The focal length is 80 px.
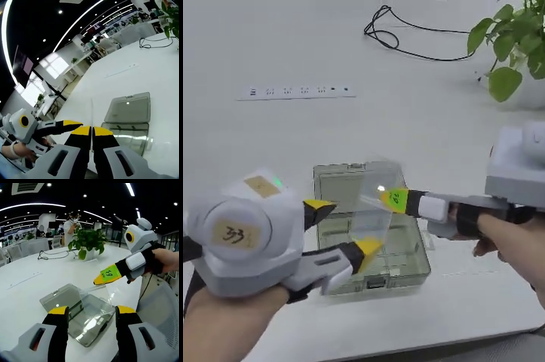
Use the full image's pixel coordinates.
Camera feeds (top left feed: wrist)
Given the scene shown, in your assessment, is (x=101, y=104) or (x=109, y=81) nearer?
(x=101, y=104)

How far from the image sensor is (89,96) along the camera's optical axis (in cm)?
55.1

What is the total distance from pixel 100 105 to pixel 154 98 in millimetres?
268

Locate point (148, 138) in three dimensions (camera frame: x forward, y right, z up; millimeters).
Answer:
(144, 168, -140)

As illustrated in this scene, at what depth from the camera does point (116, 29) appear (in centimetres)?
428.7

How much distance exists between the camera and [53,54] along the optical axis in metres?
4.650

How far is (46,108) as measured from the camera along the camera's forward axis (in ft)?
2.777

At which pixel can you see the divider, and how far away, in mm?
(91, 112), 415 mm

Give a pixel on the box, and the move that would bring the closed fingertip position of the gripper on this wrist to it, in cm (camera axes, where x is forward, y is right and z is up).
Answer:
(129,125), offset (7.6, 11.2, -4.3)

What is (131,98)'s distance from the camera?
0.877 ft

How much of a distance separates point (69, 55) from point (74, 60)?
1.628 meters

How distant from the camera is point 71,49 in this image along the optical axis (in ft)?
17.567

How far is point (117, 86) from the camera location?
41.9 centimetres

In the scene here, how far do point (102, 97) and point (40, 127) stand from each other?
0.354 m

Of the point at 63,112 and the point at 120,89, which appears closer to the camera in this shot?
the point at 120,89

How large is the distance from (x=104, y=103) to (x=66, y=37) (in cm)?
551.1

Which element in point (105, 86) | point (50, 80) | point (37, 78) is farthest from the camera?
point (50, 80)

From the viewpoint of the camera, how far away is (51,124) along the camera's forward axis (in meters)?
0.172

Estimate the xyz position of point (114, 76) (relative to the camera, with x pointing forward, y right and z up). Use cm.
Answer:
(51.1, 17.0, 8.8)
